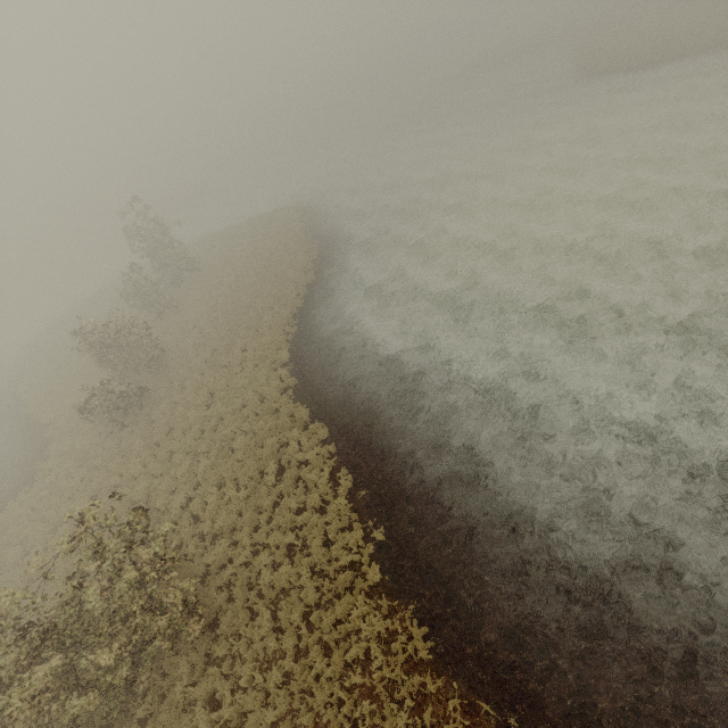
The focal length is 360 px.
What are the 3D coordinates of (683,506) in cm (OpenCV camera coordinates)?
(844, 378, 963)

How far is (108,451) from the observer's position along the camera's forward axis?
64.3 ft

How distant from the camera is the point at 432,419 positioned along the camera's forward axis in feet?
46.9

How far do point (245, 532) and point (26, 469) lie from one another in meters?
18.4

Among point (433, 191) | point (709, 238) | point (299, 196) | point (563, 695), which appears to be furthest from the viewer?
point (299, 196)

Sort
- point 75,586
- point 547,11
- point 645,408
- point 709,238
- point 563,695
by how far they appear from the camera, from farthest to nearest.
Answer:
1. point 547,11
2. point 709,238
3. point 645,408
4. point 75,586
5. point 563,695

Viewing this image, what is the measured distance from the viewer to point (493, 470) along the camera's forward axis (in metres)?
12.0

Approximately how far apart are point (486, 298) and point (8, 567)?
83.2ft

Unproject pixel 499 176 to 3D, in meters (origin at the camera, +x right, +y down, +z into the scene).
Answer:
(10.72, -14.76, 28.70)

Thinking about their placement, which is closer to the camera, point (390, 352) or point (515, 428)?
point (515, 428)

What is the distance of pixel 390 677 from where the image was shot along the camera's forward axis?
888 cm

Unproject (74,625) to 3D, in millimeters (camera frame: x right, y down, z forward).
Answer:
(-7332, 6612, 9219)

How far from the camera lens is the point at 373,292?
22.6m

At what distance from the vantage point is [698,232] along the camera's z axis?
1691 cm

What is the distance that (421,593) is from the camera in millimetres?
10195

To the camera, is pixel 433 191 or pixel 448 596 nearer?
pixel 448 596

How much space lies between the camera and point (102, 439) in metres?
20.6

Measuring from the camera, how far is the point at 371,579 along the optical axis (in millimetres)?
10703

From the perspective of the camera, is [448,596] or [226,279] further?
[226,279]
